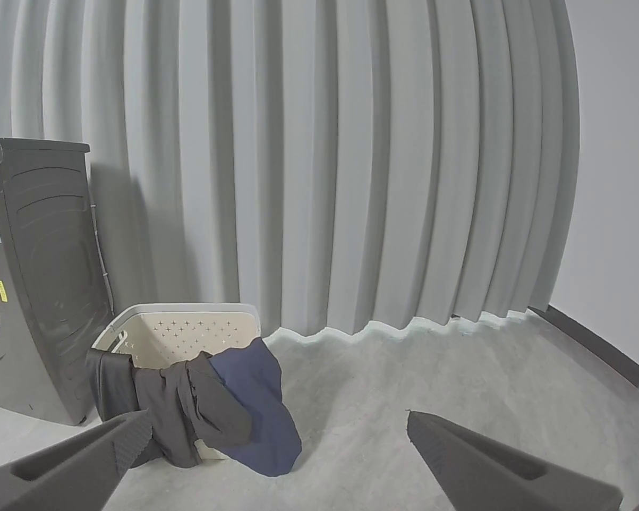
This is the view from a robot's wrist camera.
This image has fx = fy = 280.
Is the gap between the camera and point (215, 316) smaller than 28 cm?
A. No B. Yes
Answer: A
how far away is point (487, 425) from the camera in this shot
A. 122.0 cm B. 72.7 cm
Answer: B
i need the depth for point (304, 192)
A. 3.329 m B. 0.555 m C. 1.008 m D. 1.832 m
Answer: C
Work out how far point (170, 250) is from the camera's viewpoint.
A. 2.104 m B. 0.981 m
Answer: B
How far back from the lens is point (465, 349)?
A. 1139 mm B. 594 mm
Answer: A
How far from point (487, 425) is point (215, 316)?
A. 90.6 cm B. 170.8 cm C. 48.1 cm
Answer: A
